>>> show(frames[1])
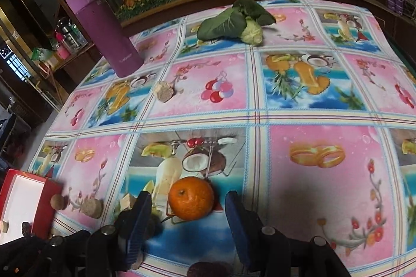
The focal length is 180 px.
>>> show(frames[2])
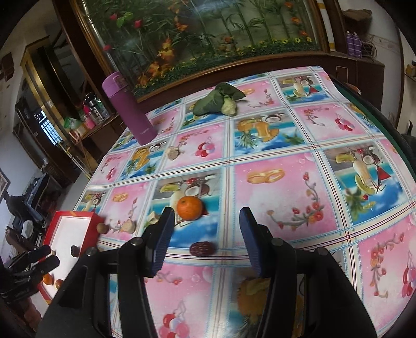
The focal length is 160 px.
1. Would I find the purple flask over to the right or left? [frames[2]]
Left.
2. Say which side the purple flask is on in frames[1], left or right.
Left.
